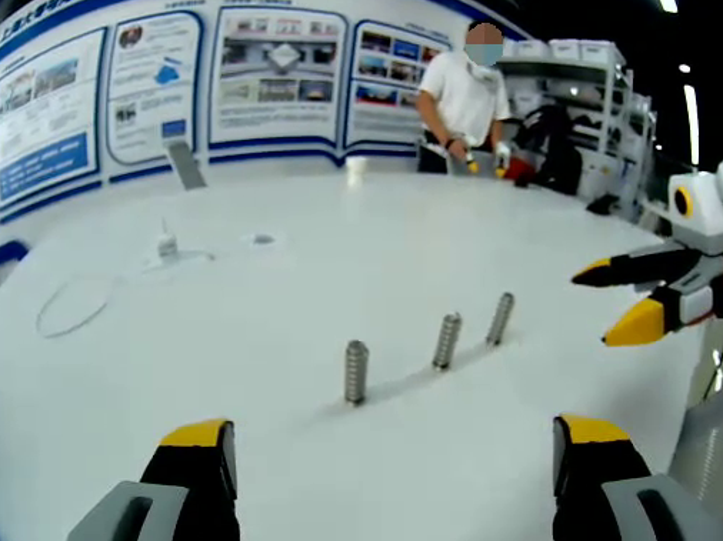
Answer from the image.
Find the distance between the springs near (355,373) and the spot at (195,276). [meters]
roughly 0.302 meters
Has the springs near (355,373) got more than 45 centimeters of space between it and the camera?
no
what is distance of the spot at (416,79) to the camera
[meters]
roughly 2.220 meters
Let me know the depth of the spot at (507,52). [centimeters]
roughly 197.6 centimeters
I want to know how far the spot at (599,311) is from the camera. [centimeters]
roughly 34.5 centimeters
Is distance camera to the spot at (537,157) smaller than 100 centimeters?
no
